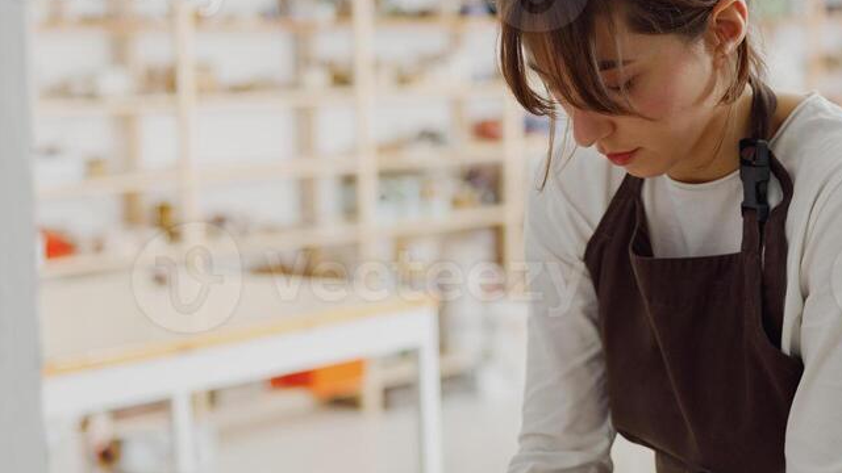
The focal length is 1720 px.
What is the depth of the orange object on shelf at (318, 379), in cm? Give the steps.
Edge pixels: (271, 387), (366, 368)
Physical size ≈ 37.3 cm
Apparent size = sqrt((366 - 271)^2 + (387 - 368)^2) = 97 px
Distance = focal length * physical size / apparent size = 1720 * 37.3 / 97 = 661.4 cm
